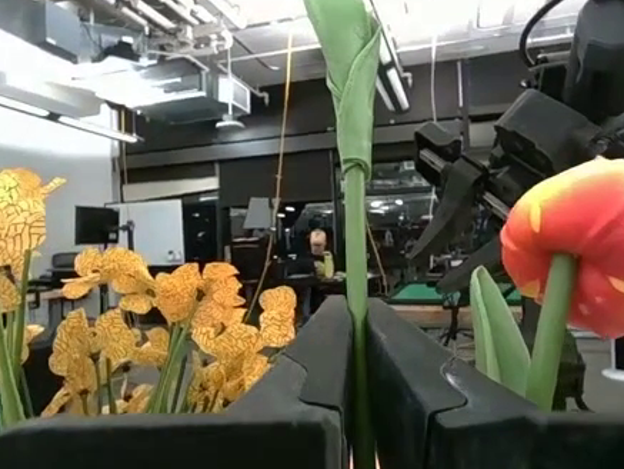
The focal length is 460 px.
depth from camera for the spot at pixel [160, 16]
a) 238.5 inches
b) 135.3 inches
b
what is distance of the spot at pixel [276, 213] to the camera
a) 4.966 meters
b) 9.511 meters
a
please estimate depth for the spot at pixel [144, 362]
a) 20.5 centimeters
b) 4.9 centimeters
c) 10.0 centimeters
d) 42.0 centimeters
a
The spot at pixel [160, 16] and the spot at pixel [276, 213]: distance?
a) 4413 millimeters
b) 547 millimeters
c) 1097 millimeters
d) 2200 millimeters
d
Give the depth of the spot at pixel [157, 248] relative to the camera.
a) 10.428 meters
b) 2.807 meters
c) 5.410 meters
c
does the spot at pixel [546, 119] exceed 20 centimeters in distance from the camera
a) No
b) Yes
b
